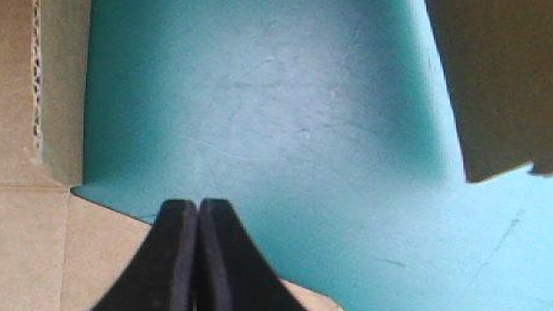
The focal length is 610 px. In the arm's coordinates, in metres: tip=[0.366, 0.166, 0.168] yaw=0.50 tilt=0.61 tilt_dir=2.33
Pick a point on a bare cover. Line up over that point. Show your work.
Bare cover: at (252, 64)
Spot straight below the gripper: (234, 236)
Error right in the image ≈ 0.007 m
Error up in the image ≈ 0.058 m
Image right, in the arm's axes = (cos(yaw), sin(yaw)) = (cos(0.50), sin(0.50)) = (0.878, 0.479)
Image up, in the arm's axes = (-sin(yaw), cos(yaw)) = (-0.479, 0.878)
Move = error right × image right + error up × image up = 0.007 × (0.878, 0.479) + 0.058 × (-0.479, 0.878) = (-0.022, 0.054) m
Goal = tip + move = (0.366, 0.166) + (-0.022, 0.054) = (0.344, 0.220) m
Distance to move = √((-0.022)² + 0.054²) = 0.058 m
Lined up already (within 0.02 m)? 0.058 ≥ 0.02, so no
